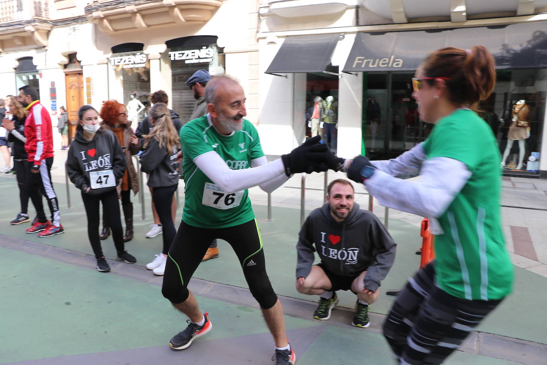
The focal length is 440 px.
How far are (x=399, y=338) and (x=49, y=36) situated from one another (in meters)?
19.7

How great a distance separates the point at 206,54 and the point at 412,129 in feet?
22.5

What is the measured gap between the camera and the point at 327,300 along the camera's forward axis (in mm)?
3473

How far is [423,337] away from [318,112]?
11.2 metres

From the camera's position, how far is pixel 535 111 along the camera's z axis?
416 inches

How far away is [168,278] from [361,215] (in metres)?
1.49

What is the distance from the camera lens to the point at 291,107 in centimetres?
1247

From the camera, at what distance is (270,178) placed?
2.09 m

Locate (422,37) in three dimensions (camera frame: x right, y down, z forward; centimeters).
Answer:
(365, -353, 1064)

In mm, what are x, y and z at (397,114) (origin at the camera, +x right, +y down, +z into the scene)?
(3806, -2083, 13391)

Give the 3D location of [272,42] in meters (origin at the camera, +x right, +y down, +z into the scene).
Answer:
(-0.04, -3.99, 12.39)

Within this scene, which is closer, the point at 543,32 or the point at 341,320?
the point at 341,320

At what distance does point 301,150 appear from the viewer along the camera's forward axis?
6.57ft

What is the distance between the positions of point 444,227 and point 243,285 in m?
2.68

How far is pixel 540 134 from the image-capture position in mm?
10438

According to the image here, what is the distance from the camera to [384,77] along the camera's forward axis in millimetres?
13055

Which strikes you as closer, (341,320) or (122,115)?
(341,320)

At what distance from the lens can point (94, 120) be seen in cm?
450

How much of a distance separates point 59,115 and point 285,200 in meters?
13.5

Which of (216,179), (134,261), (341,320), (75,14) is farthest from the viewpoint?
(75,14)

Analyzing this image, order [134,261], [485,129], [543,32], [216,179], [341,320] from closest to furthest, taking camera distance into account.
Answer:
[485,129] → [216,179] → [341,320] → [134,261] → [543,32]

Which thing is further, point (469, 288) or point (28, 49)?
point (28, 49)

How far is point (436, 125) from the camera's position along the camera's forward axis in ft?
5.67
